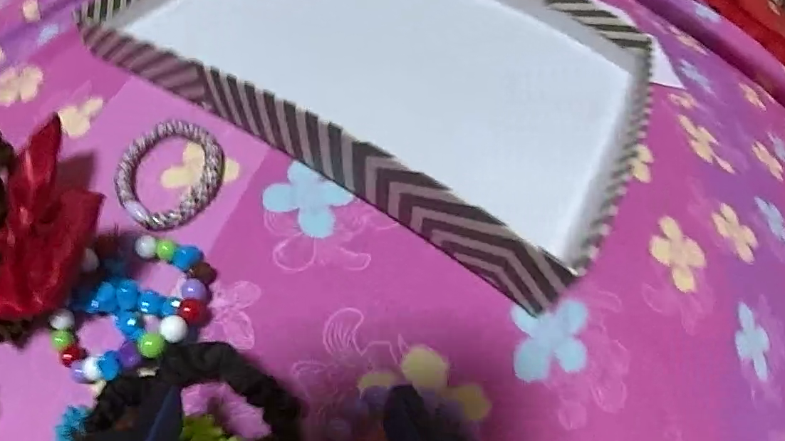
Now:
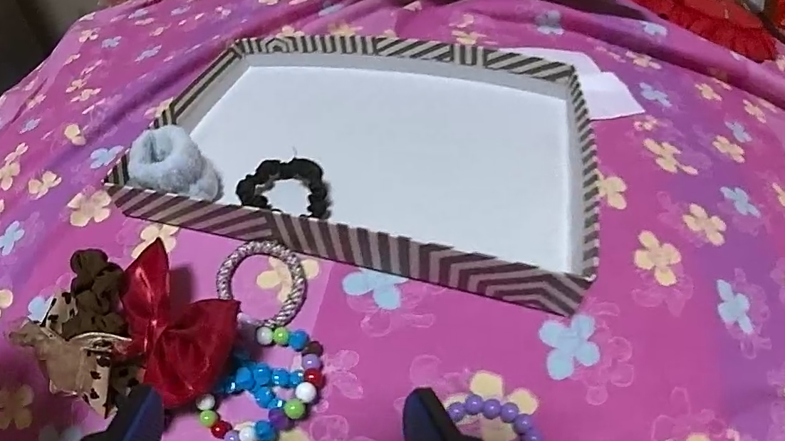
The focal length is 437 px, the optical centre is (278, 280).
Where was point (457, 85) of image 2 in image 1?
[467, 1]
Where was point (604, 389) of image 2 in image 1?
[583, 408]
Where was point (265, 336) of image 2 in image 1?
[146, 247]
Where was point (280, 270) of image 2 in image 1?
[192, 166]
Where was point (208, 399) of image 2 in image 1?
[63, 316]
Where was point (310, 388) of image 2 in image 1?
[179, 324]
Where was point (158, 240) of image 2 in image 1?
[56, 119]
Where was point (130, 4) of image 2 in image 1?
out of view
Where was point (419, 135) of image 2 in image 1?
[407, 40]
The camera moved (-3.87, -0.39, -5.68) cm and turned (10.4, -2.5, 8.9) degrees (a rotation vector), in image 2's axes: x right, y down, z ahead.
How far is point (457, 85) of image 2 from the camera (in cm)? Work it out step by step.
Match in image 1: (467, 1)
Lens distortion: too large to triangulate
Depth by eye ≈ 33.5 cm
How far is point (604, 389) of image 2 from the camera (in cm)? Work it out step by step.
Match in image 1: (583, 408)
Lens distortion: too large to triangulate
Depth by eye ≈ 17.3 cm
